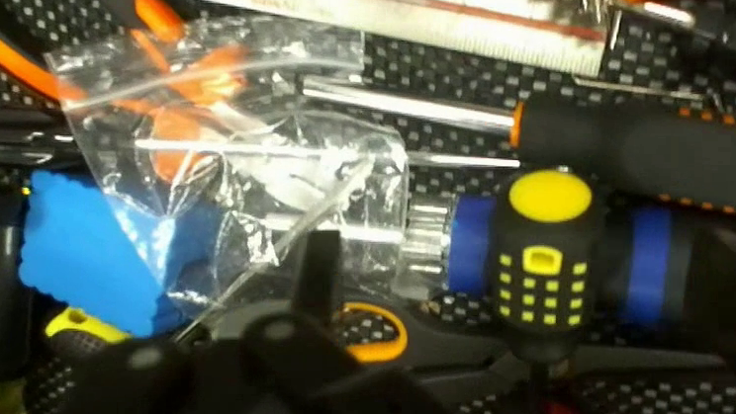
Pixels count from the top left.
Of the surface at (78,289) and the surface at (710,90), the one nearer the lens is the surface at (710,90).
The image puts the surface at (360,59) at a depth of 305 mm.
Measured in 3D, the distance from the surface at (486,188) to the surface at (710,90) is 99 mm.
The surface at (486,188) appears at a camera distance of 318 mm.
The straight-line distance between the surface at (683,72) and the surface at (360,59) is 129 mm.
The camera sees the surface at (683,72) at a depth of 280 mm.
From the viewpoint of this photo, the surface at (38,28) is 338 mm away.
